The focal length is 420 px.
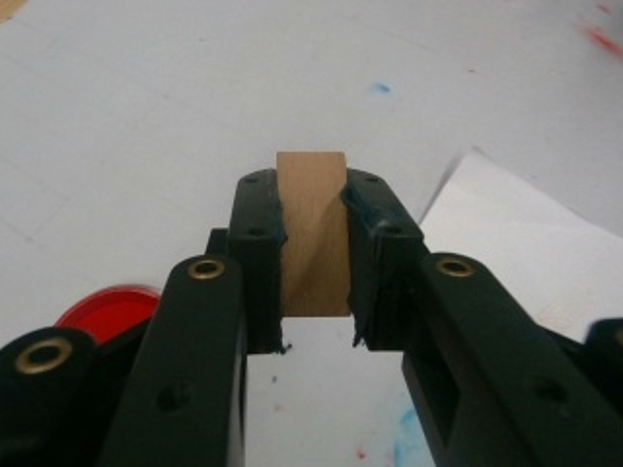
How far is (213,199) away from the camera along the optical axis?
23.7 cm

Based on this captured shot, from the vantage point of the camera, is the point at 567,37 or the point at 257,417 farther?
the point at 567,37

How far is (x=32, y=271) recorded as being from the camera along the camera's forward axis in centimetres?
21.8

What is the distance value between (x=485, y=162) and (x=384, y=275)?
192 millimetres

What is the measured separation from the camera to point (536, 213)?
0.23 metres

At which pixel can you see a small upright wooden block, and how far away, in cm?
(314, 234), 9.4 cm

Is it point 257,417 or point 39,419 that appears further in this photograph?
point 257,417

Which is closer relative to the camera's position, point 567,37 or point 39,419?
point 39,419

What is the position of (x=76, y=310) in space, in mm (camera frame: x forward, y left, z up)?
(193, 111, -37)

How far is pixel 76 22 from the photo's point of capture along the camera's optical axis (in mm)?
295

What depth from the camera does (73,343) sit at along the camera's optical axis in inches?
2.38

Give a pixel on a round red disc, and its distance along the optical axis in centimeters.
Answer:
(108, 312), 19.7 centimeters

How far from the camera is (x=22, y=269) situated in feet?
0.71

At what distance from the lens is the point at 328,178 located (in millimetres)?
97

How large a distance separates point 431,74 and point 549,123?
76 millimetres

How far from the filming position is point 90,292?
213 mm

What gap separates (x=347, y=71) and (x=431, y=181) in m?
0.09

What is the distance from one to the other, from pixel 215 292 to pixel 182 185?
185 mm

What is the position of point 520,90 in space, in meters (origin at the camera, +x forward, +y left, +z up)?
(0.269, -0.129, 0.089)
